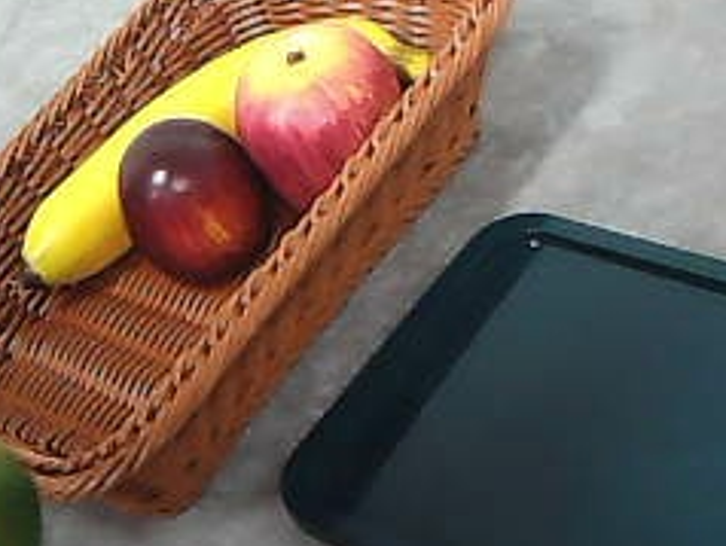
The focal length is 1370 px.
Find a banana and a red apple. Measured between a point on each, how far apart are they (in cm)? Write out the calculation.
Banana: pixel (74, 236), depth ≈ 57.4 cm
Red apple: pixel (318, 83), depth ≈ 53.8 cm
Difference across the image ≈ 11.8 cm
Depth difference = 57.4 - 53.8 = 3.6 cm
Distance = sqrt(difference across the image^2 + depth difference^2) = sqrt(11.8^2 + 3.6^2) = 12.3 cm
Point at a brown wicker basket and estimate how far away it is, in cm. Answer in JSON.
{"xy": [123, 379], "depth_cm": 56.1}
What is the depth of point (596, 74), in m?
0.604
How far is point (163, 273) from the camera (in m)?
0.590
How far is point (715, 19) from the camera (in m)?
0.601
